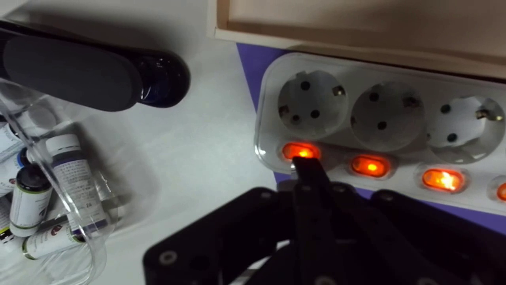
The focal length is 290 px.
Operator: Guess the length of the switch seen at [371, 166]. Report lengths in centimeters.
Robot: 2.3 cm
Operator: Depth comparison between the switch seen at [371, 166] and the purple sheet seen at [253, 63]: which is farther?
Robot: The purple sheet
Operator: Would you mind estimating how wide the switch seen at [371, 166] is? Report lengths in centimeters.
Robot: 1.3 cm
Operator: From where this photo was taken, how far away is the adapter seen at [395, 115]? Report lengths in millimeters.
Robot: 179 mm
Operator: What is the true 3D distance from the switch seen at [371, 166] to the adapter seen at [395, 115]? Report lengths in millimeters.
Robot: 36 mm
